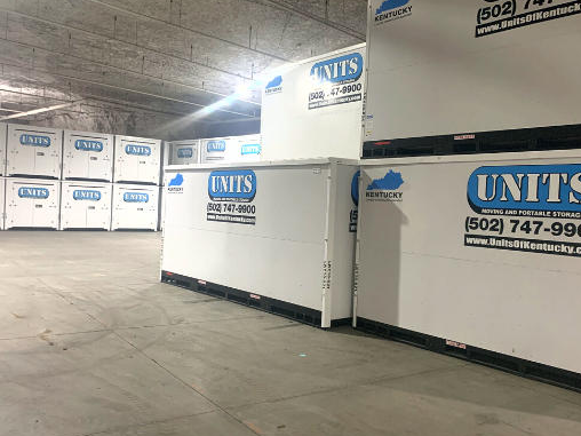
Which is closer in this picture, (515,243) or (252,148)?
(515,243)

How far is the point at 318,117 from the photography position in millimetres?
6312

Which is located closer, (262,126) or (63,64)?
(262,126)

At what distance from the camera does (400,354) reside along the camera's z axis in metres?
4.43

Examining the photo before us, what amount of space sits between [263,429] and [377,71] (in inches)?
145

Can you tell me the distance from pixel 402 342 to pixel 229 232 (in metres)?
2.55

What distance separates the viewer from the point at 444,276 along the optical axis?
4.46 m

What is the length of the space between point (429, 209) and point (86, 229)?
1389cm

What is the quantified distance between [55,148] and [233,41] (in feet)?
23.5

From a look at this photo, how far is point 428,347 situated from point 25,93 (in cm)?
1736

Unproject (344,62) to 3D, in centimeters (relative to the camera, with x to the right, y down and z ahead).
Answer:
(65, -188, 596)

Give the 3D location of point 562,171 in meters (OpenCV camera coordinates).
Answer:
(2.02, -0.35, 3.76)

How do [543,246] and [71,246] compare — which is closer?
[543,246]

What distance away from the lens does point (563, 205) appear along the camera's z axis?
148 inches

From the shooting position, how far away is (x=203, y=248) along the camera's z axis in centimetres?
667

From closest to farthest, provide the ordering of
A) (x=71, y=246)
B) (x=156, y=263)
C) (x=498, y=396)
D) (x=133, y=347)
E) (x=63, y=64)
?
(x=498, y=396) < (x=133, y=347) < (x=156, y=263) < (x=71, y=246) < (x=63, y=64)

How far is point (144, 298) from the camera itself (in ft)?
20.2

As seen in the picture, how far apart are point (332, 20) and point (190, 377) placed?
828 centimetres

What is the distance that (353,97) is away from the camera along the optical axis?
5858 millimetres

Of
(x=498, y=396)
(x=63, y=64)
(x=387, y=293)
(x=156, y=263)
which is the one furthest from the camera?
(x=63, y=64)

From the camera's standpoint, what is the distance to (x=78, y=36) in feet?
37.1

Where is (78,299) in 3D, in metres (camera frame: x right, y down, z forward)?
(-2.55, 0.97, 5.87)

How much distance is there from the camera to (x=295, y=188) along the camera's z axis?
212 inches
